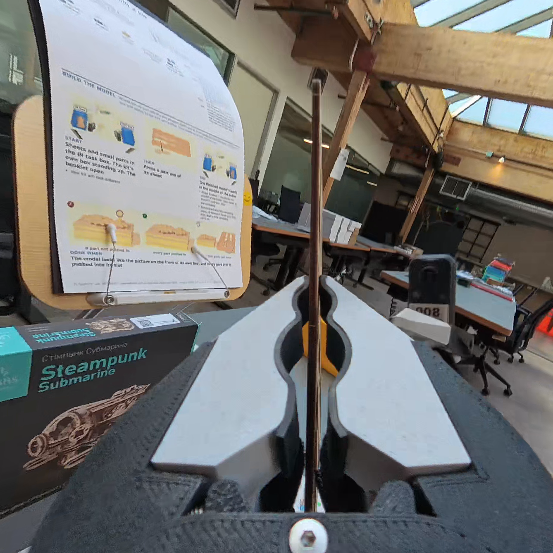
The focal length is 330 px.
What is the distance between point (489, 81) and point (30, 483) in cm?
504.5

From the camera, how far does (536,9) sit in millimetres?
4486

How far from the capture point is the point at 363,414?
0.227 ft

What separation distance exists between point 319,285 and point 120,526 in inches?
3.51

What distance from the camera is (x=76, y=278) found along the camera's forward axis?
1.376ft

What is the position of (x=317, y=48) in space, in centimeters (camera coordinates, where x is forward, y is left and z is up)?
(513.8, -65.5, 322.7)

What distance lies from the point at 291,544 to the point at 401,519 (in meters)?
0.018

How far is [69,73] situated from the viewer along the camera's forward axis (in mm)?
423

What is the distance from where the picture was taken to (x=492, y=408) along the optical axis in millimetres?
67

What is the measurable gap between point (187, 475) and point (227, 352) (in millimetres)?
35

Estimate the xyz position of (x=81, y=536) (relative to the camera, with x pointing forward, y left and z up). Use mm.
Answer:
(55, 31, -43)

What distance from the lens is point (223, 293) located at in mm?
576

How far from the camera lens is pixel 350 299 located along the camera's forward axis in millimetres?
112

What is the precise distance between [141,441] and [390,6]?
5.881 meters

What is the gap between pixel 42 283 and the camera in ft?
1.328

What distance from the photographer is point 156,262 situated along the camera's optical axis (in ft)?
1.648

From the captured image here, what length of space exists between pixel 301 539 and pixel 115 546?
0.098 feet

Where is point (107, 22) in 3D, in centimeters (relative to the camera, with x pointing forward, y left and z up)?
(48.0, 20.1, 30.7)
